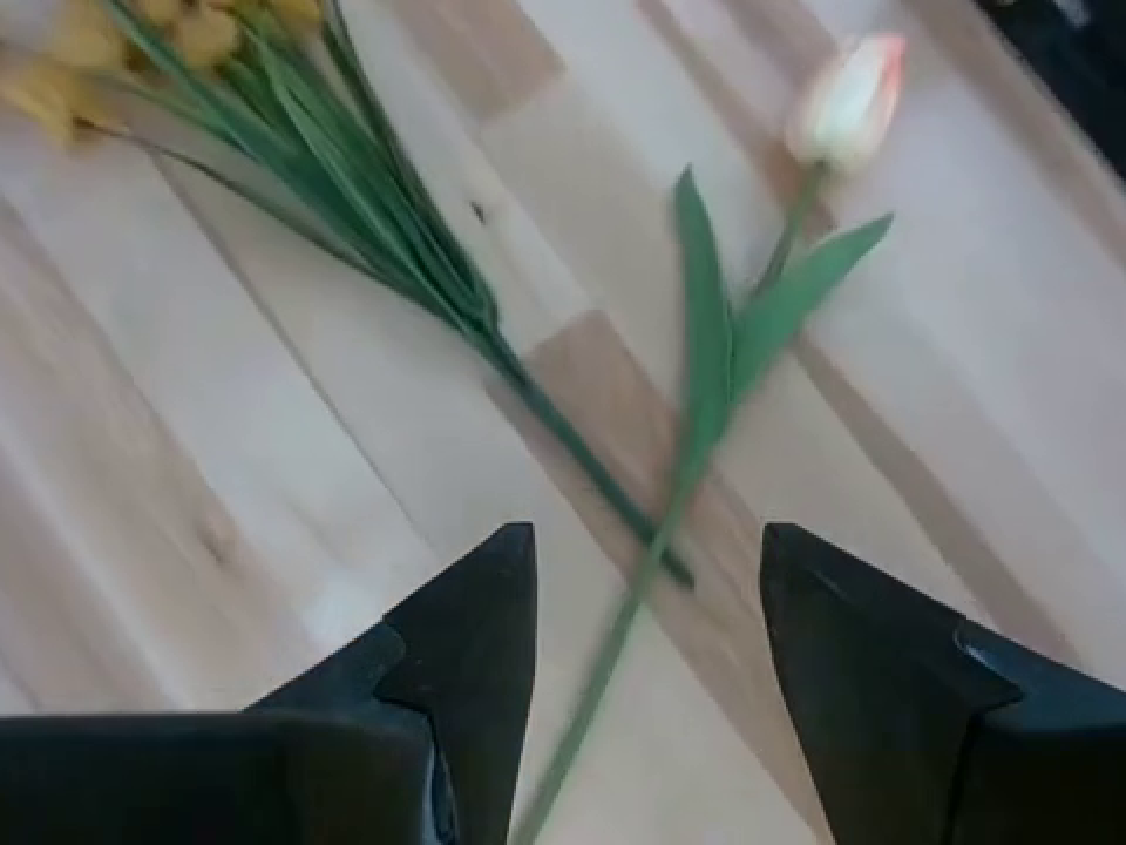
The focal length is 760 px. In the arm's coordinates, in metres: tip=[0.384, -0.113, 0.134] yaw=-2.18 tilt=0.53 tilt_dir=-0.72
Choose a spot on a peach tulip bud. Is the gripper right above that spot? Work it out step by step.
Peach tulip bud: pixel (840, 118)
Going straight down, the gripper lands at: (586, 566)
Error right in the image ~ 0.079 m
Error up in the image ~ 0.140 m
Image right, in the arm's axes = (cos(yaw), sin(yaw)) = (cos(-2.18), sin(-2.18)) = (-0.572, -0.820)
Image up, in the arm's axes = (-sin(yaw), cos(yaw)) = (0.820, -0.572)
Move = error right * image right + error up * image up = 0.079 * (-0.572, -0.820) + 0.140 * (0.820, -0.572) = (0.070, -0.145) m
New position = tip + move = (0.384, -0.113) + (0.070, -0.145) = (0.454, -0.258) m
Distance to move = sqrt(0.070**2 + (-0.145)**2) = 0.161 m
Lined up (within 0.02 m)? 0.161 >= 0.02, so no
